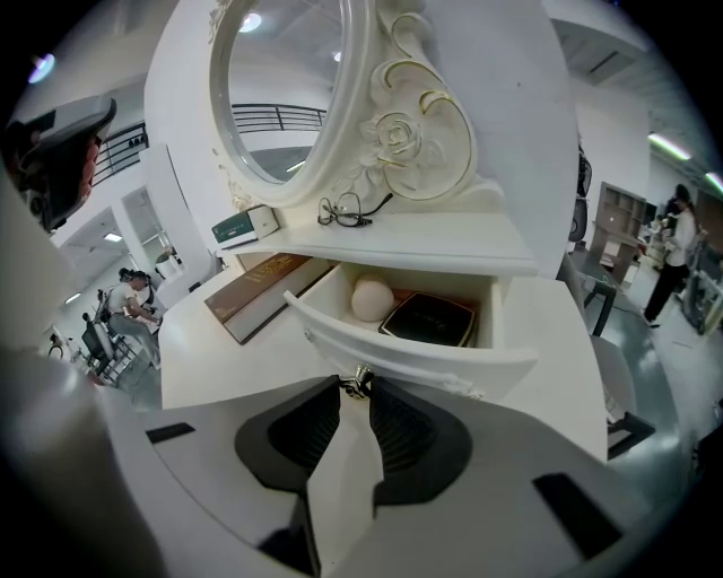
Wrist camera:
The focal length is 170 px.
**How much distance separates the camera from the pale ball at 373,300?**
18.9 centimetres

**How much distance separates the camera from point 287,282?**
28.3 centimetres

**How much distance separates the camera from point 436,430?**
4.9 centimetres

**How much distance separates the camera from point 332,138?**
20.7 centimetres

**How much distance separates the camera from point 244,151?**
35.4 centimetres

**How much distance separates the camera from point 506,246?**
9.8 centimetres

